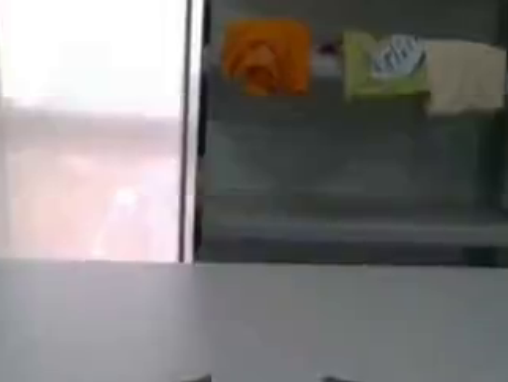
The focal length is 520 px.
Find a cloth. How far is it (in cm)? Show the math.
Location: (265, 48)
Endpoints: (223, 57), (310, 57)
Apparent size = 310 - 223 = 87 px
Physical size ≈ 18.3 cm
Distance from the camera = focal length × physical size / apparent size = 520 × 18.3 / 87 = 109.4 cm
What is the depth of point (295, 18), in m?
1.442
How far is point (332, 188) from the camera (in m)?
1.562
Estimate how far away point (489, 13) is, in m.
1.511
